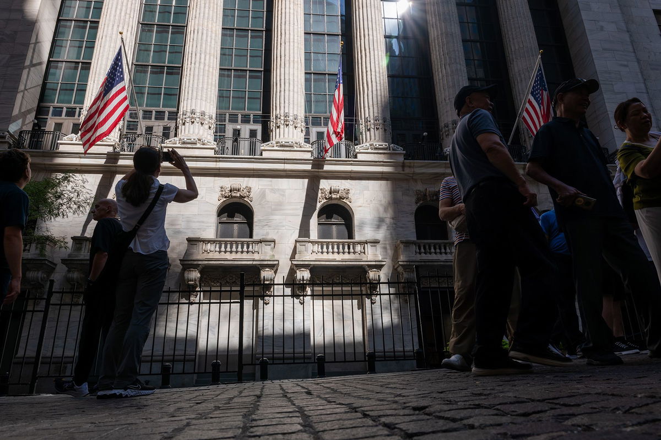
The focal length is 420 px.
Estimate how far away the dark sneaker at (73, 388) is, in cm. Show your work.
Edge pixels: (54, 385), (89, 391)
True span across the view ≈ 35.8 cm
Span in the image = √((89 − 54)² + (391 − 385)²) = 36 px
Distance = focal length × true span ÷ span in the image = 420 × 35.8 ÷ 36 = 417.7 cm
